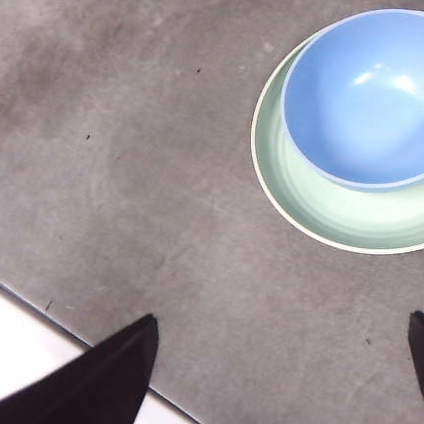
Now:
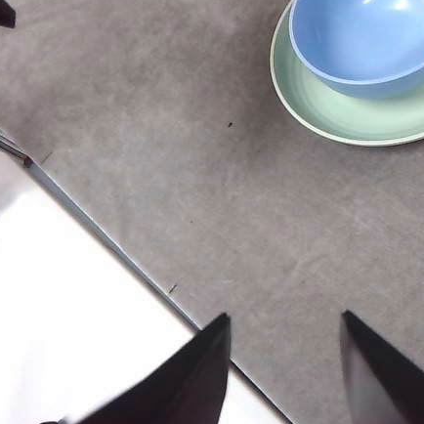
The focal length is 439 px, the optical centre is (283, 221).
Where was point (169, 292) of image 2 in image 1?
[46, 309]
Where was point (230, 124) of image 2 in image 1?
[88, 137]
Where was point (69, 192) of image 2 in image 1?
out of view
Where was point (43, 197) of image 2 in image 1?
out of view
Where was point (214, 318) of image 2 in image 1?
[92, 325]
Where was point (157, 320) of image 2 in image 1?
[36, 339]
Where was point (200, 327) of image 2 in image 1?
[80, 337]
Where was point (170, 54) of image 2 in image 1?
[22, 76]
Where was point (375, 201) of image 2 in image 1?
[230, 188]
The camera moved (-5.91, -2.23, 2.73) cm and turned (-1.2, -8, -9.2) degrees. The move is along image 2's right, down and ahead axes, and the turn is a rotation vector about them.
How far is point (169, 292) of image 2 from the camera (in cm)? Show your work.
In image 1: (46, 309)
Lens distortion: small
Corrected for the turn = (46, 309) rotated by (1.2, 8, 9.2) degrees = (111, 263)
Disparity in x = 111 - 169 = -58 px
Pixels from centre = 111 - 283 = -172 px
Depth = (focal length × move right - pixels from centre × move ahead) / disparity = (439 × (-5.91) - (-172) × 2.73) / (-58) = (-2594.49 - (-469.56)) / (-58) = -2124.93 / (-58) = 36.6 cm
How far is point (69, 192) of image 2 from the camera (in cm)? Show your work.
In image 1: out of view, so can't triangulate
Depth ≈ 44.0 cm
